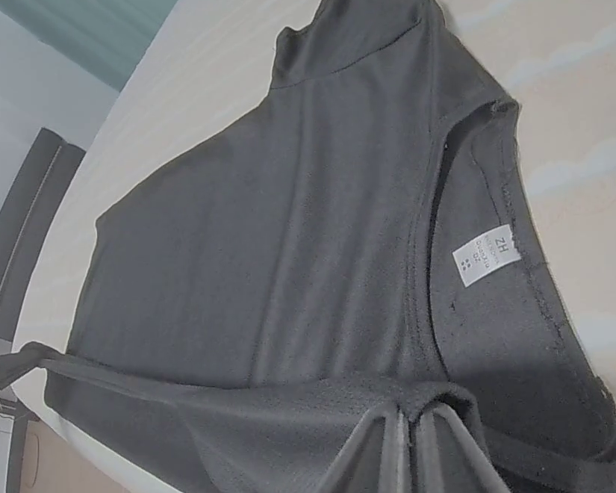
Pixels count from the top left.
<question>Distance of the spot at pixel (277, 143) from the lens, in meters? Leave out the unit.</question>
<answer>0.324</answer>
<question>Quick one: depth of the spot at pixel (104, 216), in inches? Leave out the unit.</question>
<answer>23.3</answer>
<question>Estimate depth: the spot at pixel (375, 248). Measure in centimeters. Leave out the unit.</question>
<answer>21.4</answer>
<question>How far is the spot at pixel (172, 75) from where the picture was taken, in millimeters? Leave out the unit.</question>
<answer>717</answer>
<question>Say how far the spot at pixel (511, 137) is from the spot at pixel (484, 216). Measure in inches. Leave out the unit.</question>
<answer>1.9</answer>
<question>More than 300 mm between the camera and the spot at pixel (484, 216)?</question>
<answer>No.</answer>
